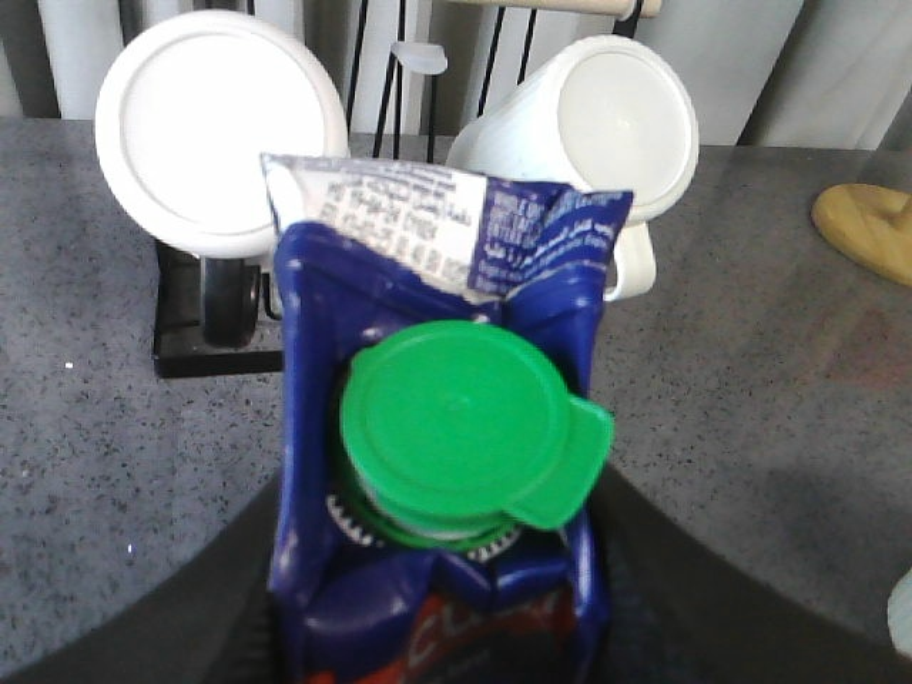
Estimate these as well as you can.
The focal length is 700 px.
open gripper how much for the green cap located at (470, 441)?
about 1.3 in
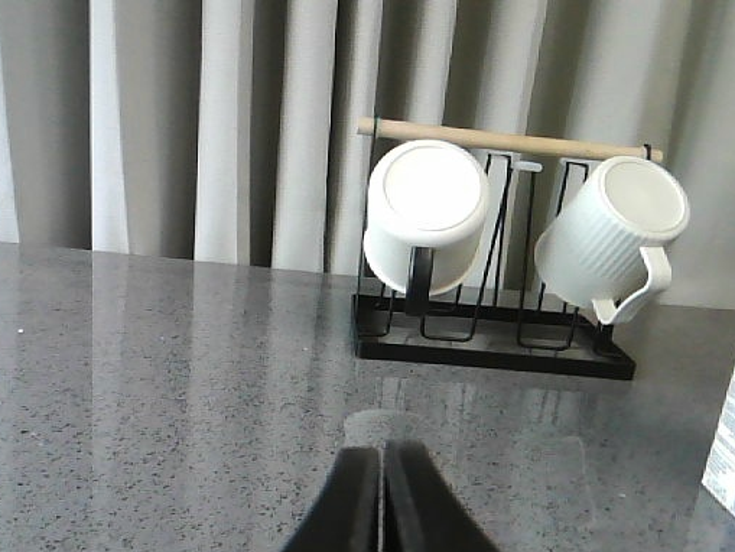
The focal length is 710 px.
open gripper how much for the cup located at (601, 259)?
about 4.6 in
